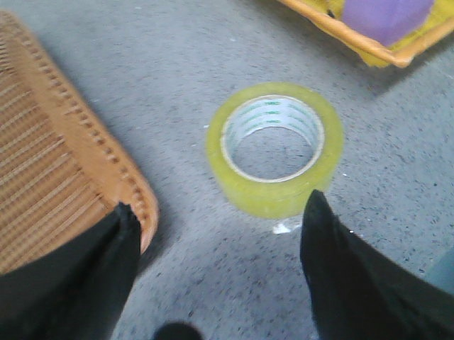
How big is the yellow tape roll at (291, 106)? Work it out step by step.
Real span: about 11.6 cm
Opposite edges: (247, 211), (297, 85)
Span in the image = sqrt((297 - 247)^2 + (211 - 85)^2) = 136 px
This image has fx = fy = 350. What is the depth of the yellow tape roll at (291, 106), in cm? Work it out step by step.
Distance from the camera = focal length * real span / span in the image = 350 * 11.6 / 136 = 29.9 cm
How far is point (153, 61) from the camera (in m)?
0.405
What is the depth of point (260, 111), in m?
0.315
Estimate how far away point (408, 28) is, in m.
0.335
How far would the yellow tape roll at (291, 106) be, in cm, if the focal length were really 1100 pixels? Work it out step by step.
Distance from the camera = focal length * real span / span in the image = 1100 * 11.6 / 136 = 93.8 cm
